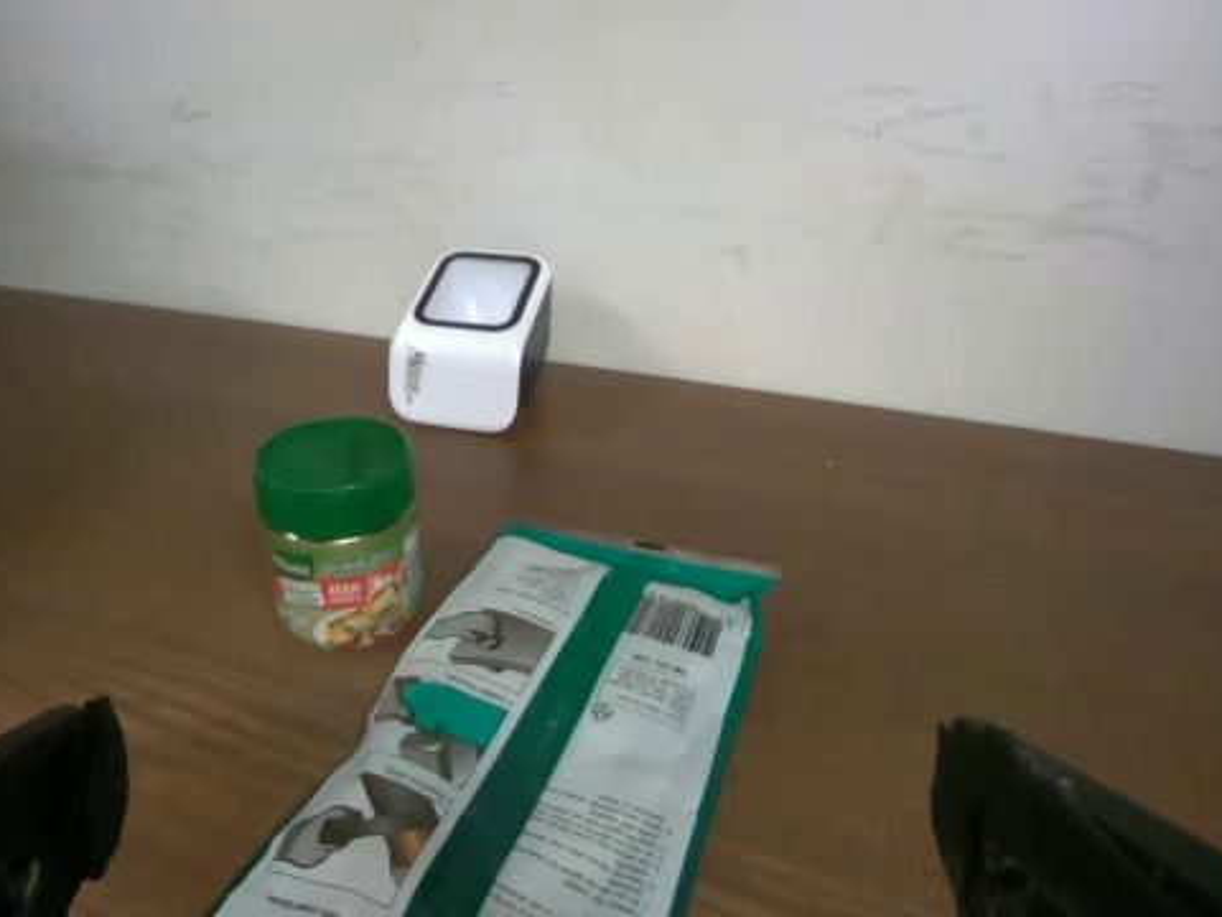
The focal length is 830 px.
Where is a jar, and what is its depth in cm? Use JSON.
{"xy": [332, 467], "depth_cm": 33.9}
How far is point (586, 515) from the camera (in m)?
0.464
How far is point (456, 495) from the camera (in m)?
0.484
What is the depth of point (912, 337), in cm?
55.8
